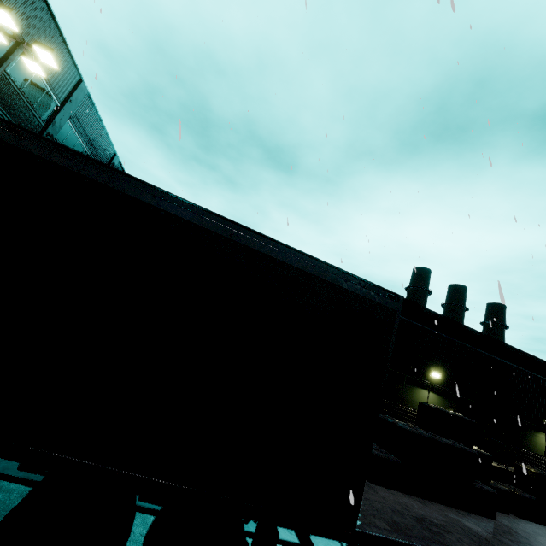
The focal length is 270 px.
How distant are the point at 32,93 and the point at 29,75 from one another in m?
0.90

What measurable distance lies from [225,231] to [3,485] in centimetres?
454

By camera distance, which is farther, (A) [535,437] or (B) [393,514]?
(A) [535,437]

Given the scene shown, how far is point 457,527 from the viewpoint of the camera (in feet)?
23.9

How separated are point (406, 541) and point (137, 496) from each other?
5276 mm

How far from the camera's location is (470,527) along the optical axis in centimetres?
763

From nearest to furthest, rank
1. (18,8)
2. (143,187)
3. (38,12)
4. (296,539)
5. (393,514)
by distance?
(143,187) < (296,539) < (393,514) < (18,8) < (38,12)

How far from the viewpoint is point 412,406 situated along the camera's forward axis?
529 inches

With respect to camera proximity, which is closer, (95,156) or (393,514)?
(393,514)

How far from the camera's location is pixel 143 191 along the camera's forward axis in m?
3.08

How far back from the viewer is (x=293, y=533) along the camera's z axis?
15.8 feet

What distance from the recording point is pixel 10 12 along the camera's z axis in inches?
346

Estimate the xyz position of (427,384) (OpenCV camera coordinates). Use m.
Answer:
(7.81, 5.58, 13.90)

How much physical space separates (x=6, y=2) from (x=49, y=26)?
256 centimetres

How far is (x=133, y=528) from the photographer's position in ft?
12.3

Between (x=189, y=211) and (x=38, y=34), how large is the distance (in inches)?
770

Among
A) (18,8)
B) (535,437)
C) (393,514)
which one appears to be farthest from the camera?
(535,437)

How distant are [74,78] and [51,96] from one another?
220 centimetres

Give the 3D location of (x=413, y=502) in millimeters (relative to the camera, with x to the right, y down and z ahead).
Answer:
(4040, 6628, 7955)

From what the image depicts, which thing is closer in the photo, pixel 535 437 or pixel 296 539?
pixel 296 539

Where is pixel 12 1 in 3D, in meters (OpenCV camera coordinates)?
(-11.86, -12.38, 12.34)

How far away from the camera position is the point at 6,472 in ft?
12.6

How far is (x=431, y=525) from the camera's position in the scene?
6.82 metres
